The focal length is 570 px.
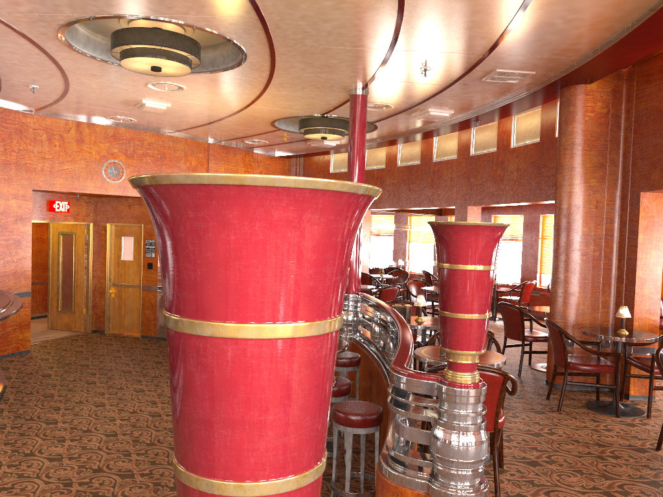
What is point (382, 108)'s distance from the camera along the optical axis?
24.9 ft

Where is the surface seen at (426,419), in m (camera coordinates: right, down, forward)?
(0.46, 0.80, 2.80)

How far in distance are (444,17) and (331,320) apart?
4.06m

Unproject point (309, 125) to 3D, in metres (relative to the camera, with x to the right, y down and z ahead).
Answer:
(-0.33, -1.96, 8.58)

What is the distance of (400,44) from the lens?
4.97m

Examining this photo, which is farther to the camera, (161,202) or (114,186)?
(114,186)

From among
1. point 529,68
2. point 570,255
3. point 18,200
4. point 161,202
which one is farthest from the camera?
point 18,200

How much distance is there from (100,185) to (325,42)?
562cm

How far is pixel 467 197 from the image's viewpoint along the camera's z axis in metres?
9.13

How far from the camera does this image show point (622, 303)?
5827 millimetres

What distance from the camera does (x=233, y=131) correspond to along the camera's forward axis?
9621mm

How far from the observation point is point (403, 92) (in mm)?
6661

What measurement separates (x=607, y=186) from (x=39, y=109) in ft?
25.0

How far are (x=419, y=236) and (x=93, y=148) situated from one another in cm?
713

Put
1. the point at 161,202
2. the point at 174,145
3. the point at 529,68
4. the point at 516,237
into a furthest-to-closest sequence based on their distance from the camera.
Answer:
the point at 516,237 → the point at 174,145 → the point at 529,68 → the point at 161,202

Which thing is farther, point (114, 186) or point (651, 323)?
point (114, 186)

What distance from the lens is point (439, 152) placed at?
9.84 meters

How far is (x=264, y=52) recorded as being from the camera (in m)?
5.31

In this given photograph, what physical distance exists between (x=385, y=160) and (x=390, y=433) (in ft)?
27.7

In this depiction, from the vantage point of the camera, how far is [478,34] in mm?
4668

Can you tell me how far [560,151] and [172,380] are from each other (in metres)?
5.96

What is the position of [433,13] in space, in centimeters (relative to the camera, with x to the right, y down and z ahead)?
(76, -180, 426)
